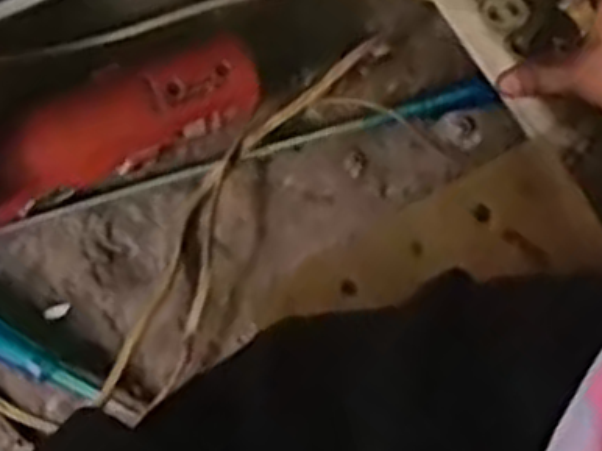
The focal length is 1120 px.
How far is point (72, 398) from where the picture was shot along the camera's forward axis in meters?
0.708

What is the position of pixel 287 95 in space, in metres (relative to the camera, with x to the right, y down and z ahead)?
(-0.009, -0.084, 0.727)

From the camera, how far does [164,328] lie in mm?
718

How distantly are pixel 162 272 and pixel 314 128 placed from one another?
0.136 m

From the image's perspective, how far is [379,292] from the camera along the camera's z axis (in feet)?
1.851

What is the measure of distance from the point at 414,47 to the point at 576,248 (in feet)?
0.717

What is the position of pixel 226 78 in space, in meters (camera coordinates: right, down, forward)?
(-0.045, -0.089, 0.677)

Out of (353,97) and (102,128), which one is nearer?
(102,128)

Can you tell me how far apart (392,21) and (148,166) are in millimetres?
188

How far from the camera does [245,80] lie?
2.233 feet

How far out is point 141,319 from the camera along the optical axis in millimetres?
716

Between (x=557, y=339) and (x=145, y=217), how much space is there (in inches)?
13.26

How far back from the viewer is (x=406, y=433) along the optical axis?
14.89 inches

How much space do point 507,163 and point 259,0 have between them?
0.220 metres

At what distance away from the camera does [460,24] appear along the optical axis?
27.66 inches

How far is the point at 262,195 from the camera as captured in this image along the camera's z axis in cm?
73.1

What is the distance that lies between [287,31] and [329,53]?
3.2 centimetres

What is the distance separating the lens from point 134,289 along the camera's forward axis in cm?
71.7

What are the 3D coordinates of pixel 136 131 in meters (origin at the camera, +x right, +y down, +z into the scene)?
(-0.100, -0.057, 0.674)
